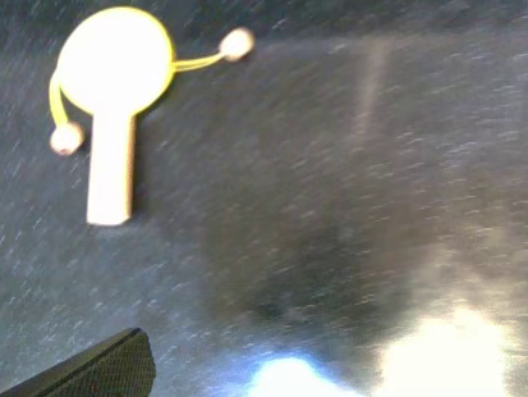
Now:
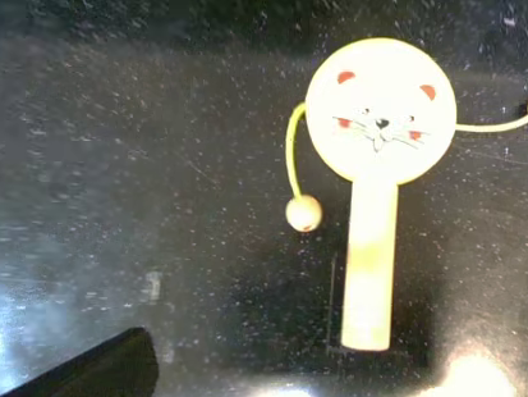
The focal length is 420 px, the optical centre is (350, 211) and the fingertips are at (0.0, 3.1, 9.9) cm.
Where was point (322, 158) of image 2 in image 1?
[71, 97]
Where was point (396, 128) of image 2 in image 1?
[125, 69]
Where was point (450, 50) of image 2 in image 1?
[173, 15]
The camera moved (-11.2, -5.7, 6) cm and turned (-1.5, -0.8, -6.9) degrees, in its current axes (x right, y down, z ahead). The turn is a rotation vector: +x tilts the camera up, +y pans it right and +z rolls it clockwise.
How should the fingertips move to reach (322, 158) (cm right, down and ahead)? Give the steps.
Same point in image 1: (71, 97)
Lens distortion: small
Corrected for the turn = (71, 97) rotated by (1.5, 0.8, 6.9) degrees = (93, 54)
Parallax in x = 93 - 322 = -229 px
Pixels from centre = 93 - 350 = -257 px
Depth = (focal length * move right - pixels from centre * move ahead) / parallax = (420 * (-11.2) - (-257) * 6) / (-229) = (-4704 - (-1542)) / (-229) = -3162 / (-229) = 13.8 cm
Right of the camera = (x - centre x) * depth / focal length = (322 - 350) * 13.8 / 420 = -0.9 cm
Down from the camera = (y - centre y) * depth / focal length = (158 - 211) * 13.8 / 420 = -1.7 cm
From the fingertips = (right, down, depth) - fingertips = (-0.9, -1.7, 13.8) - (0.0, 3.1, 9.9) = (-0.9, -4.8, 3.9) cm
Between the fingers? no
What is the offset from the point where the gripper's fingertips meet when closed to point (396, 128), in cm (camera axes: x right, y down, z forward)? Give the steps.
Same point in image 1: (125, 69)
Lens distortion: small
Corrected for the turn = (125, 69) rotated by (1.5, 0.8, 6.9) degrees = (150, 32)
Parallax in x = 150 - 396 = -246 px
Pixels from centre = 150 - 350 = -200 px
Depth = (focal length * move right - pixels from centre * move ahead) / parallax = (420 * (-11.2) - (-200) * 6) / (-246) = (-4704 - (-1200)) / (-246) = -3504 / (-246) = 14.2 cm
Right of the camera = (x - centre x) * depth / focal length = (396 - 350) * 14.2 / 420 = 1.6 cm
Down from the camera = (y - centre y) * depth / focal length = (128 - 211) * 14.2 / 420 = -2.8 cm
From the fingertips = (right, down, depth) - fingertips = (1.6, -2.8, 14.2) - (0.0, 3.1, 9.9) = (1.6, -5.9, 4.3) cm
Between the fingers? no
